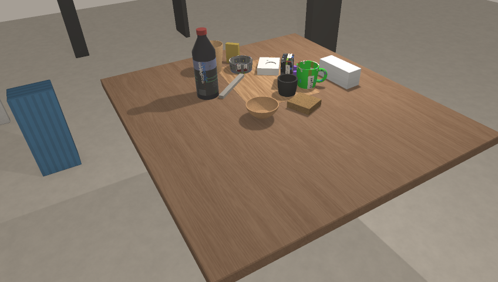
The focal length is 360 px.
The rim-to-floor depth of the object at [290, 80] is 5 cm.
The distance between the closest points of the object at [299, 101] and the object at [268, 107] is 4 cm.
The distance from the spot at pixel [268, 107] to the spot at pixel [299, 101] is 9 cm.
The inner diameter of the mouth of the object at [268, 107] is 9 cm.
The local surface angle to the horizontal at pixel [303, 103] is 1 deg.
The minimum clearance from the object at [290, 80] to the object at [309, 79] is 2 cm.
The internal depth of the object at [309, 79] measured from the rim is 6 cm.
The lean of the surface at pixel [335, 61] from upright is 89 deg.
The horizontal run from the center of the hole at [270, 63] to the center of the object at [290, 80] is 17 cm.
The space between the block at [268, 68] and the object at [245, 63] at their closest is 2 cm.
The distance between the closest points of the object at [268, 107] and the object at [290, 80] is 8 cm.
